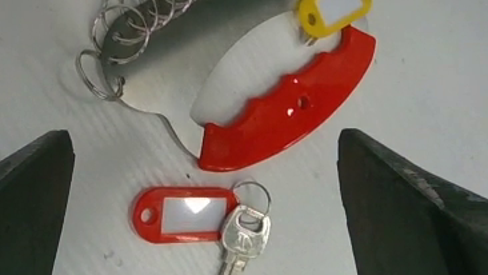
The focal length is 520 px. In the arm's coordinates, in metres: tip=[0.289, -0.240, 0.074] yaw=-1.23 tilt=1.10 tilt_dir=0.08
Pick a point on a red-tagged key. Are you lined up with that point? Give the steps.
Red-tagged key: at (200, 224)
Spot straight below the gripper: (132, 146)
Offset right in the image ≈ 0.030 m
Offset up in the image ≈ -0.033 m
Image right, in the arm's axes = (cos(yaw), sin(yaw)) = (cos(-1.23), sin(-1.23)) = (0.334, -0.942)
Image up, in the arm's axes = (-sin(yaw), cos(yaw)) = (0.942, 0.334)
Move = offset right × image right + offset up × image up = 0.030 × (0.334, -0.942) + (-0.033) × (0.942, 0.334) = (-0.021, -0.039) m
Target = tip + move = (0.289, -0.240) + (-0.021, -0.039) = (0.268, -0.279) m
Length of the move = √((-0.021)² + (-0.039)²) = 0.044 m
Lined up (within 0.02 m)? 0.044 ≥ 0.02, so no
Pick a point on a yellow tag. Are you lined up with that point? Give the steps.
Yellow tag: at (334, 6)
Spot straight below the gripper: (132, 146)
Offset right in the image ≈ 0.100 m
Offset up in the image ≈ 0.067 m
Image right, in the arm's axes = (cos(yaw), sin(yaw)) = (cos(-1.23), sin(-1.23)) = (0.334, -0.942)
Image up, in the arm's axes = (-sin(yaw), cos(yaw)) = (0.942, 0.334)
Move = offset right × image right + offset up × image up = 0.100 × (0.334, -0.942) + 0.067 × (0.942, 0.334) = (0.097, -0.072) m
Target = tip + move = (0.289, -0.240) + (0.097, -0.072) = (0.386, -0.312) m
Length of the move = √(0.097² + (-0.072)²) = 0.121 m
Lined up (within 0.02 m)? 0.121 ≥ 0.02, so no
